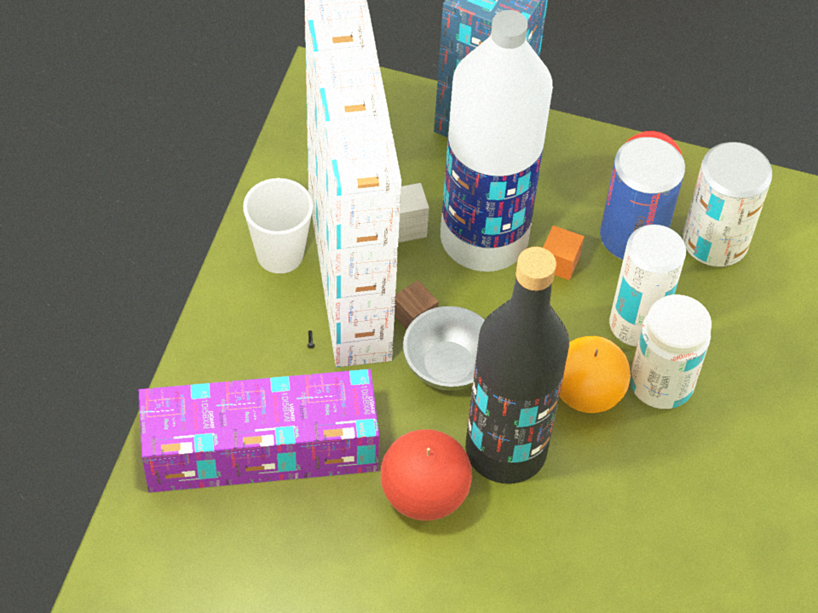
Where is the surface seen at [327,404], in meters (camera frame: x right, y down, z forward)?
(-0.072, 0.087, 1.617)

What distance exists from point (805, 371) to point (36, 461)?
1.29 metres

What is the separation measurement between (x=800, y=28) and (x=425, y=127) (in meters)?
1.45

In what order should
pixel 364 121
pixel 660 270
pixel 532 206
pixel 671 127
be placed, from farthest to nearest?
pixel 671 127
pixel 532 206
pixel 660 270
pixel 364 121

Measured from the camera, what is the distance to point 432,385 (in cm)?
168.0

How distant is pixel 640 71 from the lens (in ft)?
10.10

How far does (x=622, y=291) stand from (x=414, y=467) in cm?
26.8

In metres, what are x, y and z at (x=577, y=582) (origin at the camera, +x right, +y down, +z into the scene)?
(0.148, 0.244, 1.606)

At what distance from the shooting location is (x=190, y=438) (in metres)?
1.59

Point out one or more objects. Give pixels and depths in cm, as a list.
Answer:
- bottle (494,147): 162.0 cm
- can (641,191): 169.6 cm

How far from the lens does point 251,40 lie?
3085mm

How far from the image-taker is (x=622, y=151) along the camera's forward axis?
1.72 m

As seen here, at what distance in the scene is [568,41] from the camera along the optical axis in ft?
10.20

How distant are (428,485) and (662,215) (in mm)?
364

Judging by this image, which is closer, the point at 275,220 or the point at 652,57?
the point at 275,220

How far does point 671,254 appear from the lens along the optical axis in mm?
1638

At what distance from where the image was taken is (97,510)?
1.63 m

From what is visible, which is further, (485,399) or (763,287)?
(763,287)
